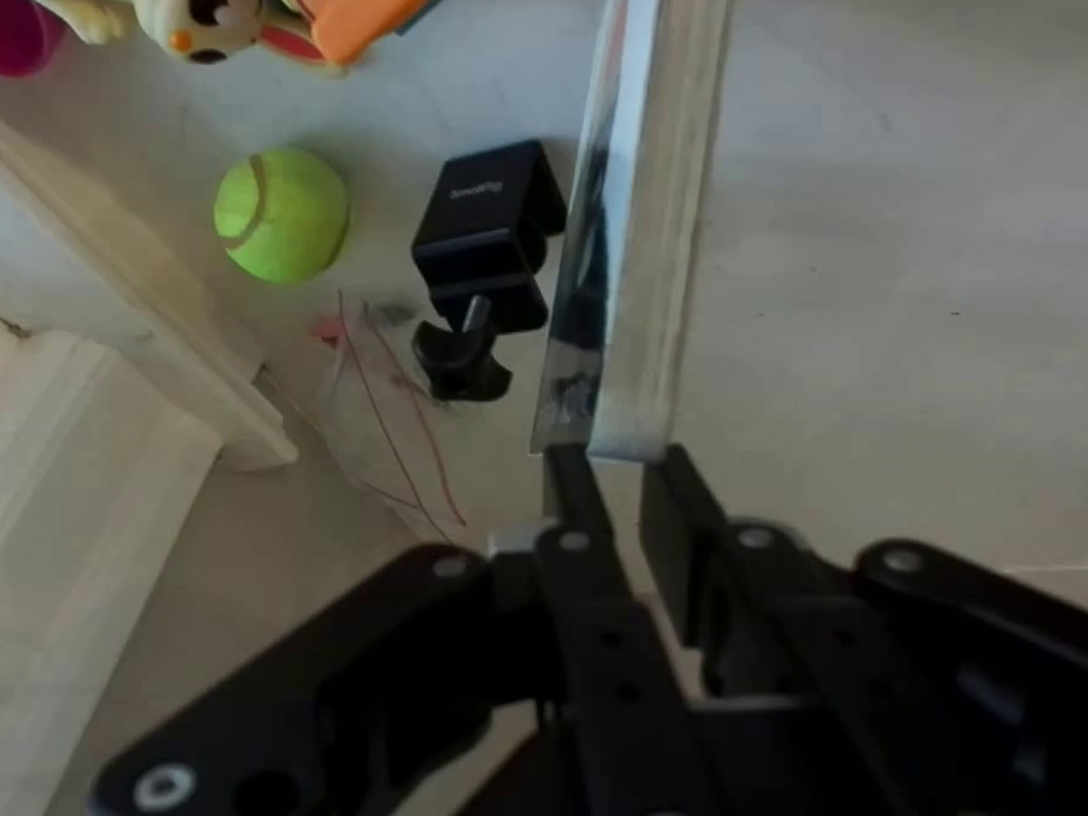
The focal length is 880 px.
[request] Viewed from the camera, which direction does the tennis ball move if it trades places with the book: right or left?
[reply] right
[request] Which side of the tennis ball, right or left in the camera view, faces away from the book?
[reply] left
